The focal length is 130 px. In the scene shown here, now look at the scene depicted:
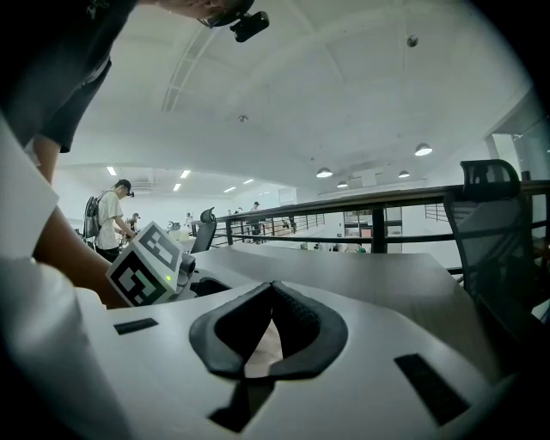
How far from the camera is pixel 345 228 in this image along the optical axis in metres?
6.138

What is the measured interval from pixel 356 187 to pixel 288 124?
14.447ft

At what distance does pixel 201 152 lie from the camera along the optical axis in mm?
2584

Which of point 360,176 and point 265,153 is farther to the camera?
point 360,176

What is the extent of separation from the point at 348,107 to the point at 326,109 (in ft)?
1.814

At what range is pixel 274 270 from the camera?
48.0 cm

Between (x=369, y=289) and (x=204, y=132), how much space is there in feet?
11.588

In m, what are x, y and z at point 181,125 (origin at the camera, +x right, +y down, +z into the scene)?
(-1.977, -1.955, 2.071)

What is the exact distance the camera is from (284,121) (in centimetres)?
289.5

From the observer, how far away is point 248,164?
11.335 feet

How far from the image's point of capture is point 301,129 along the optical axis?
10.444 feet

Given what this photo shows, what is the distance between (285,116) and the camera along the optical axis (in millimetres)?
2739

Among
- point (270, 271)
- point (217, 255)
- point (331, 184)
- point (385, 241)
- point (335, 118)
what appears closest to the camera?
point (270, 271)

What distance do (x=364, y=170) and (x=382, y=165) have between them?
81.2 centimetres

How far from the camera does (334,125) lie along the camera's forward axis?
3004 mm

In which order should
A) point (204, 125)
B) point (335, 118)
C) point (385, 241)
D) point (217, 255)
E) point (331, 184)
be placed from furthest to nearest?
point (331, 184) > point (335, 118) > point (204, 125) > point (217, 255) > point (385, 241)

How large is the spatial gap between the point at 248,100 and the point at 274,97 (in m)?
0.550

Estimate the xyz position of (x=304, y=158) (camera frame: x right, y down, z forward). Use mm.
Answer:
(1111, -2211, 4615)

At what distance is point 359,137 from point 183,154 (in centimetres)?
492.4

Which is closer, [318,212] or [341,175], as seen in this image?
[318,212]

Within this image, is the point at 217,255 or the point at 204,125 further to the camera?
the point at 204,125

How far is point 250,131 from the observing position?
307.8 centimetres

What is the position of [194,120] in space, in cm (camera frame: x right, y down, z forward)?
(-175.1, -210.3, 219.2)
